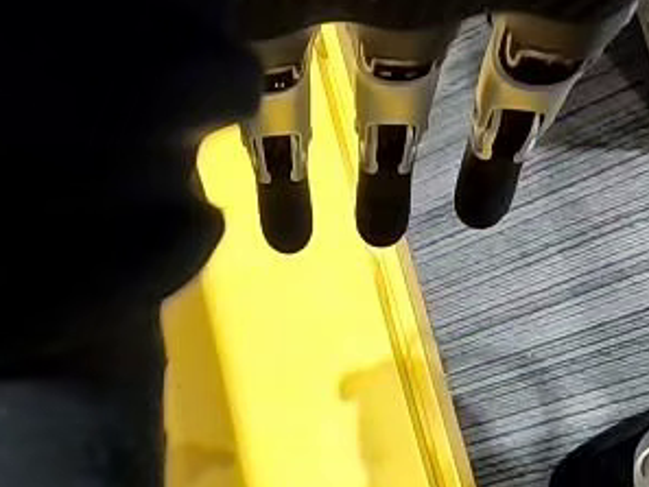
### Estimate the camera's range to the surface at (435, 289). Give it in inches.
23.5 in

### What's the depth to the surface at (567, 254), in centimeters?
55.7 cm

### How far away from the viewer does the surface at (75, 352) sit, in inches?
2.0 in

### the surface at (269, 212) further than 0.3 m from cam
no

